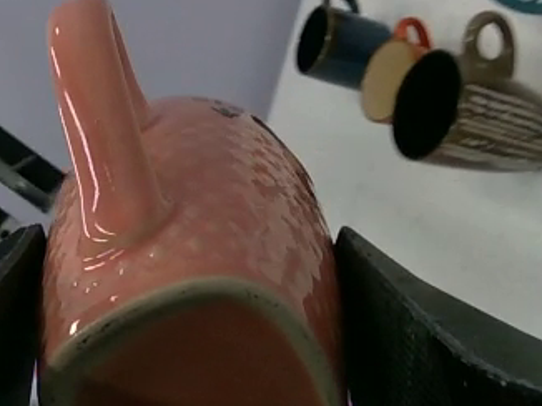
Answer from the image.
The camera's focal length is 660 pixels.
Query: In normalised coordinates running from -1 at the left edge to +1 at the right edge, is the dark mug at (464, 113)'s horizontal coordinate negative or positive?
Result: positive
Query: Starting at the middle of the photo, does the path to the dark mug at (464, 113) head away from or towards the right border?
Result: towards
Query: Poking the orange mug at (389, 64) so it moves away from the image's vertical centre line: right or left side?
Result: left
